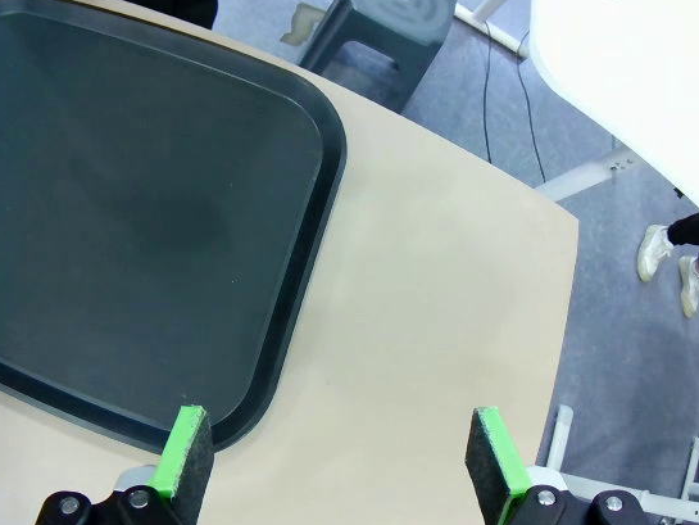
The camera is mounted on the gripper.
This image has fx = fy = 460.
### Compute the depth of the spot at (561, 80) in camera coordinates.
43 cm

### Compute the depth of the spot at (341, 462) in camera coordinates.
29 cm

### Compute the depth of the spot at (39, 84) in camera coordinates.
26 cm

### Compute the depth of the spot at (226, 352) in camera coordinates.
28 cm

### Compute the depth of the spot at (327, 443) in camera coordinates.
29 cm

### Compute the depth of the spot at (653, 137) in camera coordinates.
48 cm

